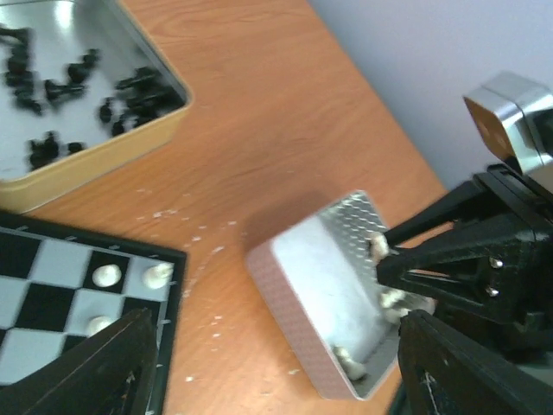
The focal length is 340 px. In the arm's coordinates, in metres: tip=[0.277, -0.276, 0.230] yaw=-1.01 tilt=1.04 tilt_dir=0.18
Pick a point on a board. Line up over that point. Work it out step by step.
Board: pixel (50, 297)
Where the gripper would land: (127, 366)
Error right in the image ≈ -0.063 m
Error up in the image ≈ 0.041 m
Image right, in the arm's axes = (cos(yaw), sin(yaw)) = (cos(-1.01), sin(-1.01)) = (0.532, -0.847)
Image up, in the arm's axes = (-sin(yaw), cos(yaw)) = (0.847, 0.532)
Move = error right × image right + error up × image up = -0.063 × (0.532, -0.847) + 0.041 × (0.847, 0.532) = (0.001, 0.075) m
Target = tip + move = (0.277, -0.276) + (0.001, 0.075) = (0.278, -0.201) m
Distance to move = √(0.001² + 0.075²) = 0.075 m
Lined up already (within 0.02 m)? 0.075 ≥ 0.02, so no
